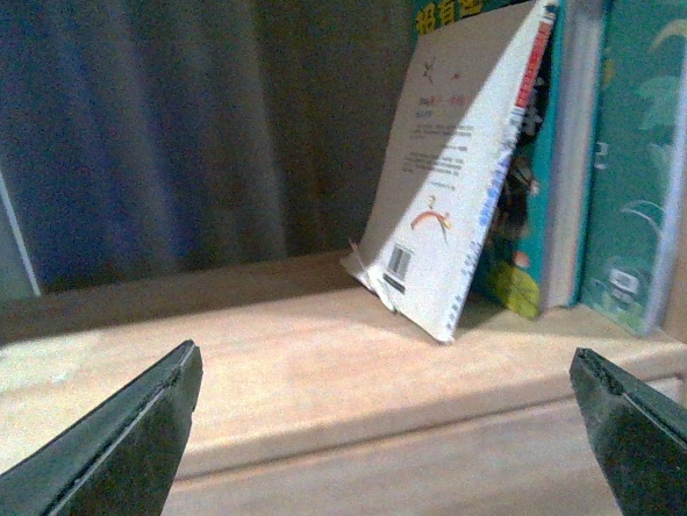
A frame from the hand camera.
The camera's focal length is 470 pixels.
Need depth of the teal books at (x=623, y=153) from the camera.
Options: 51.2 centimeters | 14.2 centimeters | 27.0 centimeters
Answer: 27.0 centimeters
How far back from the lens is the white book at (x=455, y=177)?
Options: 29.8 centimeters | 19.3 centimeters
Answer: 29.8 centimeters
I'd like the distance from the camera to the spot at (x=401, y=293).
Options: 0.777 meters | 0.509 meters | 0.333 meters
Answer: 0.333 meters
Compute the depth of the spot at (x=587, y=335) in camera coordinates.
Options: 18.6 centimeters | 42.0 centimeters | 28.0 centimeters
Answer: 28.0 centimeters
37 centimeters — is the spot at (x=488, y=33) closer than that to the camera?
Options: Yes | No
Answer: Yes
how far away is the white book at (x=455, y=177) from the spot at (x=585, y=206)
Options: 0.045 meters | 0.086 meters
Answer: 0.086 meters
